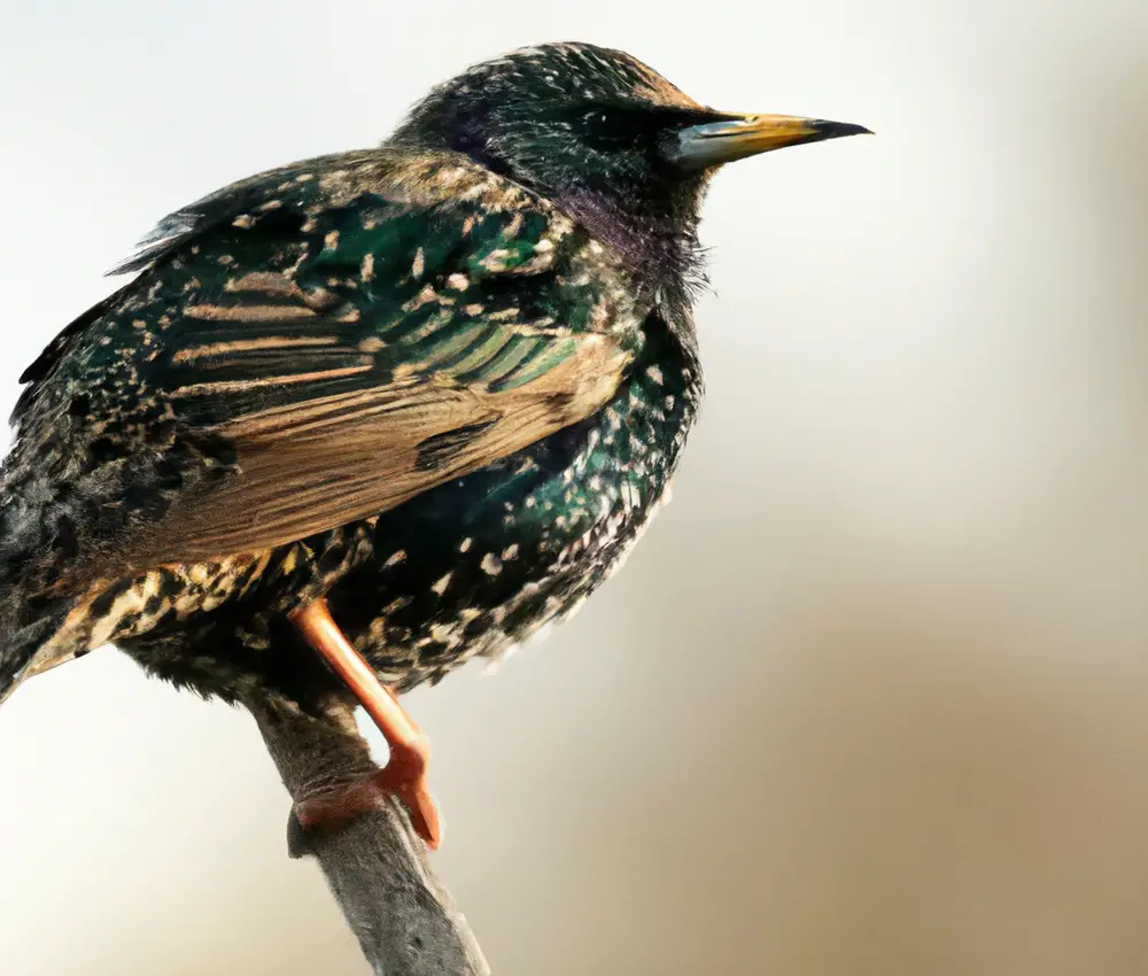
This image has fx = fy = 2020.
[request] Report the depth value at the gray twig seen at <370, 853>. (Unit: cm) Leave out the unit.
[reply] 25.1
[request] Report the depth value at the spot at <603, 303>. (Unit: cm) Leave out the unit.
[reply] 24.5
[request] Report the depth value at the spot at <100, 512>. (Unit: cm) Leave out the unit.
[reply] 22.2
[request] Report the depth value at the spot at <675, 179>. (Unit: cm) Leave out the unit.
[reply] 25.6
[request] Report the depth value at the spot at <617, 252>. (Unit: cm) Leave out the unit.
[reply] 25.2
